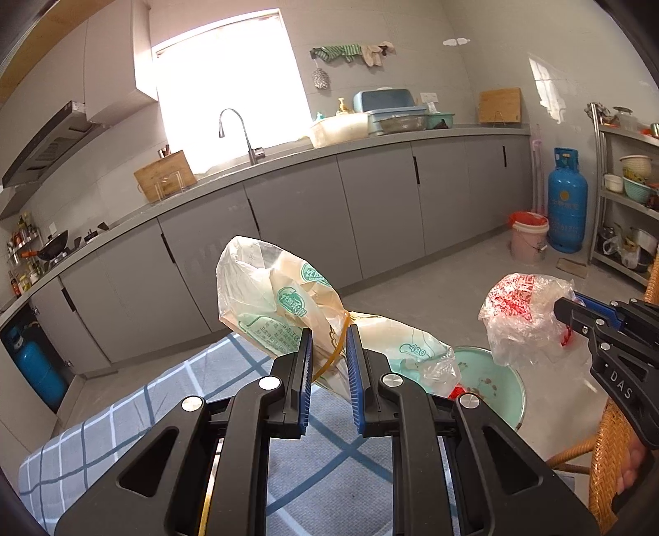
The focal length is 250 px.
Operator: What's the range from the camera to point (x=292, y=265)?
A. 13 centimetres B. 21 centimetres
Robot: A. 13 centimetres
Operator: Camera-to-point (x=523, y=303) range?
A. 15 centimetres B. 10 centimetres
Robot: A. 15 centimetres
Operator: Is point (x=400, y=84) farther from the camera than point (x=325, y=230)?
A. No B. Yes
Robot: B. Yes
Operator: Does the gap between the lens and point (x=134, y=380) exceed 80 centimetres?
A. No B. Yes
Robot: B. Yes
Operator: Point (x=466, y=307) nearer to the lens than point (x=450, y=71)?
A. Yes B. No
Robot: A. Yes
